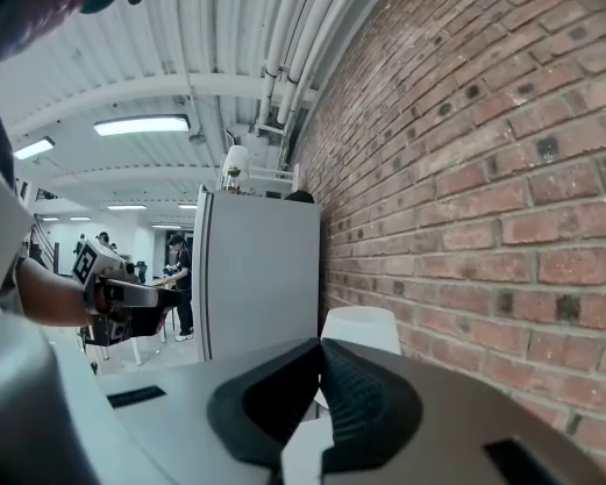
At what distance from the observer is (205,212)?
694 millimetres

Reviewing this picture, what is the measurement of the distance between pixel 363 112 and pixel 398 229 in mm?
541

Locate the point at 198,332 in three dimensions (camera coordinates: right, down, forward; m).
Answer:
(-0.445, 0.367, 0.631)

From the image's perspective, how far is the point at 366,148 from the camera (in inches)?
23.51

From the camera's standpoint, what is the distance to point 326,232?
0.94 meters

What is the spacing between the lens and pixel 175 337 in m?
2.21

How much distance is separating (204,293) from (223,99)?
2.07m

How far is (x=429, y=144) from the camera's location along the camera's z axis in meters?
0.33

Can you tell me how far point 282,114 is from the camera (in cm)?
138.1

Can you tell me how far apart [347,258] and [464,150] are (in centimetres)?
54.0

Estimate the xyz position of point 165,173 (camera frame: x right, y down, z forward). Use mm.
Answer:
(-2653, -1342, 2861)

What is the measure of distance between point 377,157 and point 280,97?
1.43 metres

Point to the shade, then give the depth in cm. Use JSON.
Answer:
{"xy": [362, 330], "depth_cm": 28.5}

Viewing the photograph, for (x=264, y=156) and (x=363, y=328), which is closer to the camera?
(x=363, y=328)

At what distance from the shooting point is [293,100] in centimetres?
122.1

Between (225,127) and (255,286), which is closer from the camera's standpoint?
(255,286)

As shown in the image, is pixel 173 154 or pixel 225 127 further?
pixel 173 154

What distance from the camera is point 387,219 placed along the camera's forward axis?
1.578ft
